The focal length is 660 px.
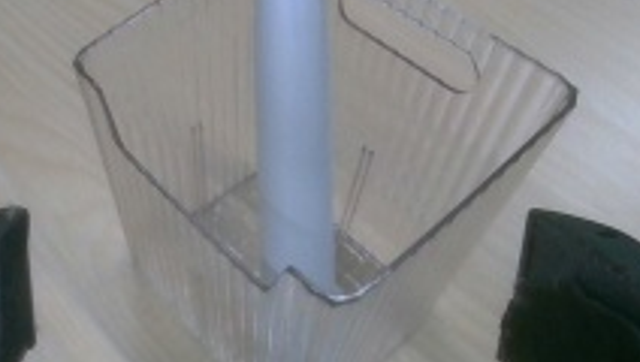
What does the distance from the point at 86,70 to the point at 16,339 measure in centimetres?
11.4

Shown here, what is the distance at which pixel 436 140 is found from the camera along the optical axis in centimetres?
21.9

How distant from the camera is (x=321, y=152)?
20.7 cm

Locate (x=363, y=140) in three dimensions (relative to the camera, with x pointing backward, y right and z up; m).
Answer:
(-0.243, 0.015, 0.015)

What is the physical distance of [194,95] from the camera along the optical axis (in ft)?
0.754

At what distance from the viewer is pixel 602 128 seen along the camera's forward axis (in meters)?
0.340

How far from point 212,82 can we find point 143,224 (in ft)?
0.192

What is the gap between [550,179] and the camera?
316 millimetres

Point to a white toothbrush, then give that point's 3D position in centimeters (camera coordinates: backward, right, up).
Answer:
[294, 110], at (-20.2, -0.8, 2.2)

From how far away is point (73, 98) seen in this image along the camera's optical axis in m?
0.311

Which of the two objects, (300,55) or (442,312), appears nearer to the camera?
(300,55)

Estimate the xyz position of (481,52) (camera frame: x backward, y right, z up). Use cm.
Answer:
(-19.1, 4.3, 3.5)

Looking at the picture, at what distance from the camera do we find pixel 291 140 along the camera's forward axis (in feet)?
0.666

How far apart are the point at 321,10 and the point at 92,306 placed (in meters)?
0.140

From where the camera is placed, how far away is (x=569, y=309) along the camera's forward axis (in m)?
0.091

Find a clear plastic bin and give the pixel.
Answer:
[418, 245]

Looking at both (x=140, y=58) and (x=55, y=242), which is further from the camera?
(x=55, y=242)

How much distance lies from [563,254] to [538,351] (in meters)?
0.015

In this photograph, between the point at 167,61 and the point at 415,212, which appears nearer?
the point at 167,61
